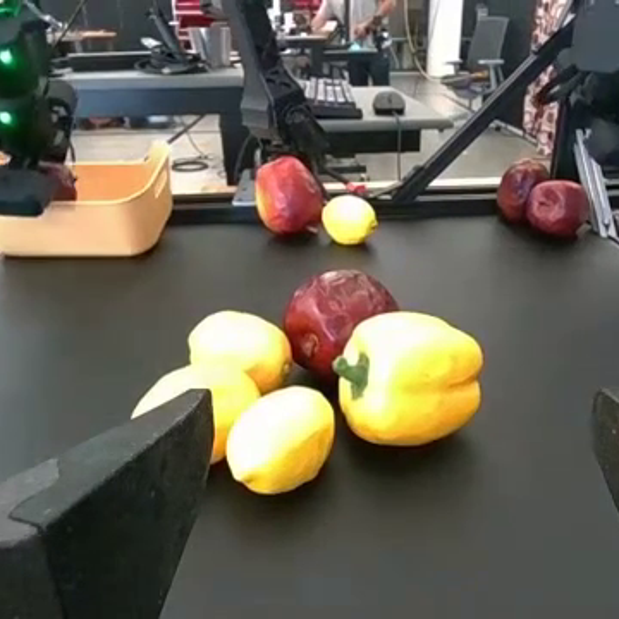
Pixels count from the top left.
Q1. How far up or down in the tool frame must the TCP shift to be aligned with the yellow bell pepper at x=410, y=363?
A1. Down 7.2 centimetres.

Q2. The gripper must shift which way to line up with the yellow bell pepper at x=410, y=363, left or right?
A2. right

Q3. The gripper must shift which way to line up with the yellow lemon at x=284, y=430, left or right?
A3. left

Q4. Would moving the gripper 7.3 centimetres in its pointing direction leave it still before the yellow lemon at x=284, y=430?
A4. Yes.

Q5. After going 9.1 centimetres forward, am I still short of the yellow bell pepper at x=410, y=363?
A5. Yes.

